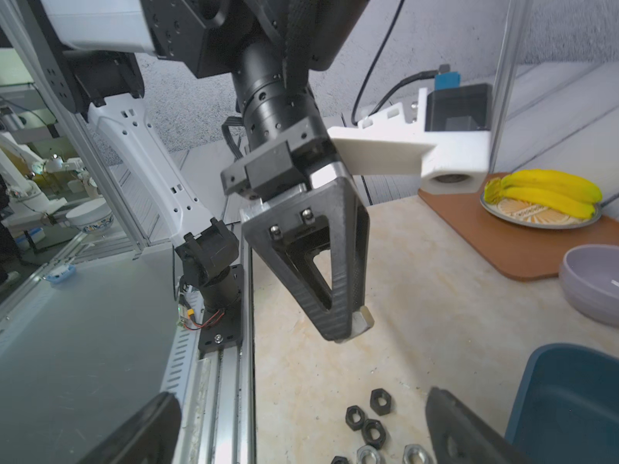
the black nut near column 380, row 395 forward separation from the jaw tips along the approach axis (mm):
144
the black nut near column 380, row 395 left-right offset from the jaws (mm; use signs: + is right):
+89
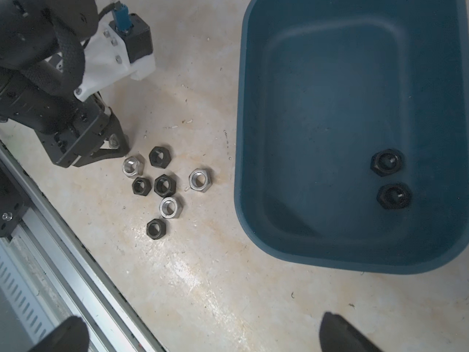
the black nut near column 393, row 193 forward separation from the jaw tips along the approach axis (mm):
132
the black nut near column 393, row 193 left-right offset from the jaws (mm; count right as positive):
+168
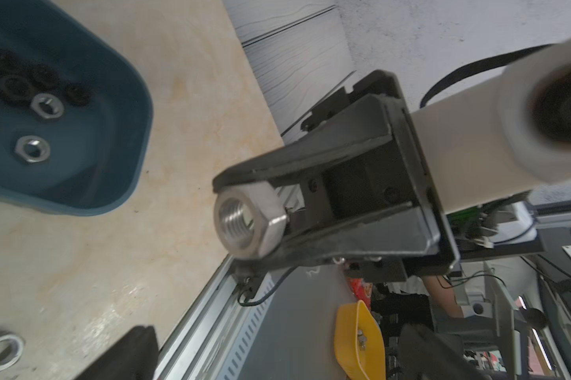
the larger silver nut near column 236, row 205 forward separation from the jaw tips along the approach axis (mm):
12
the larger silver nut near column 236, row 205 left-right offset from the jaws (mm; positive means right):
-11
